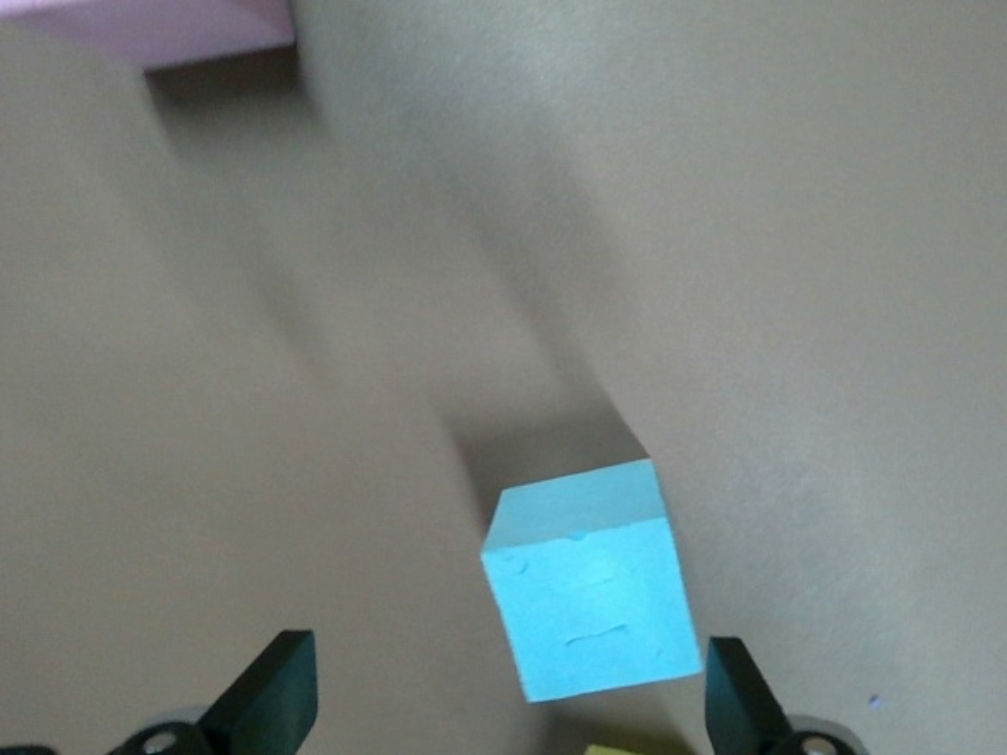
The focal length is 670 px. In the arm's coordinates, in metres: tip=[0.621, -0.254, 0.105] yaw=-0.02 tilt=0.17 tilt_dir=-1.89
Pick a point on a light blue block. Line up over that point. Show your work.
Light blue block: at (584, 584)
Going straight down, the gripper lands at: (530, 571)
Offset right in the picture ≈ 0.017 m
Offset up in the picture ≈ -0.005 m
Picture right, in the arm's axes = (cos(yaw), sin(yaw)) = (cos(-0.02), sin(-0.02)) = (1.000, -0.020)
Picture up, in the arm's axes = (-sin(yaw), cos(yaw)) = (0.020, 1.000)
Move = offset right × picture right + offset up × picture up = 0.017 × (1.000, -0.020) + (-0.005) × (0.020, 1.000) = (0.017, -0.005) m
Target = tip + move = (0.621, -0.254) + (0.017, -0.005) = (0.638, -0.259) m
Length of the move = √(0.017² + (-0.005)²) = 0.018 m
Lined up before moving (within 0.02 m)? 0.018 < 0.02, so yes
